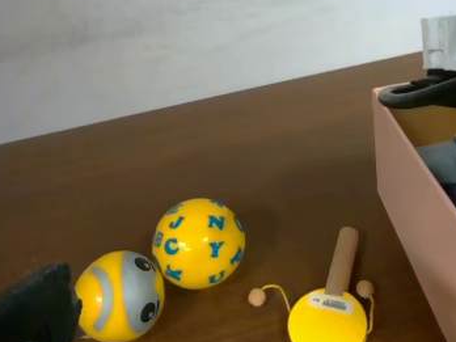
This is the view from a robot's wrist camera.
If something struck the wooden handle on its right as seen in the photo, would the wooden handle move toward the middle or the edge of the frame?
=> the middle
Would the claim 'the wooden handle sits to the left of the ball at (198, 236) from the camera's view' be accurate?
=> no
